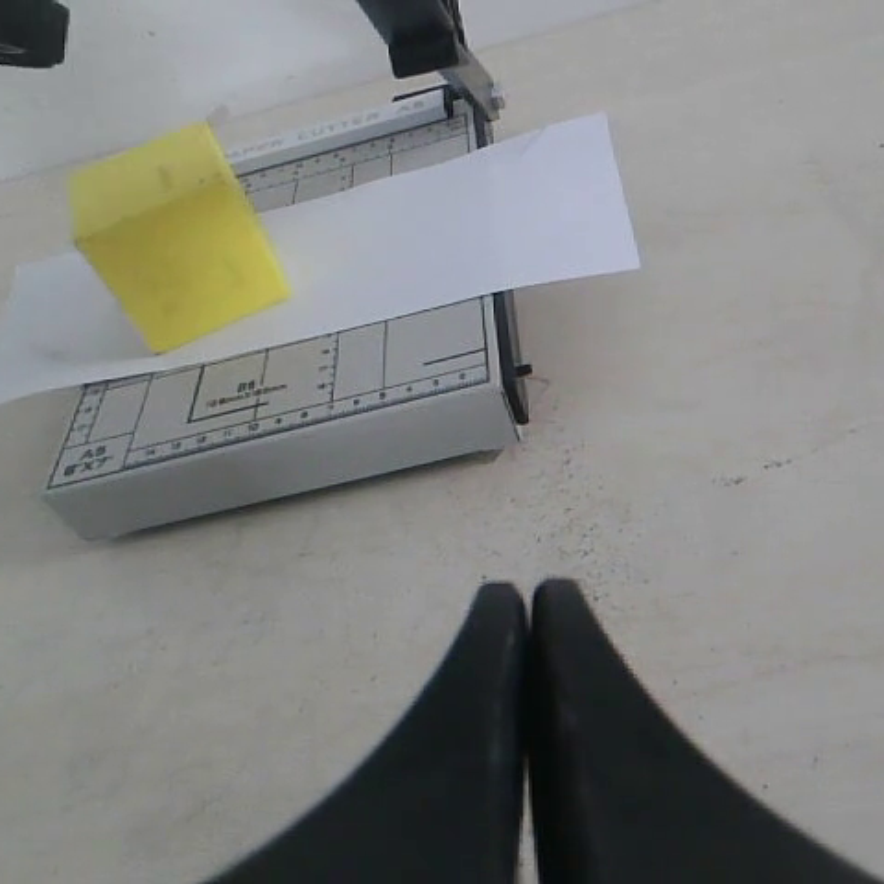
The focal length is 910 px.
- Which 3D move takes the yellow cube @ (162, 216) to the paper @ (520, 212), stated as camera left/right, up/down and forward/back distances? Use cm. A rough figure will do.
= right by 14, then up by 1, then forward by 4
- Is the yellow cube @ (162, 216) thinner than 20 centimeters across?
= yes
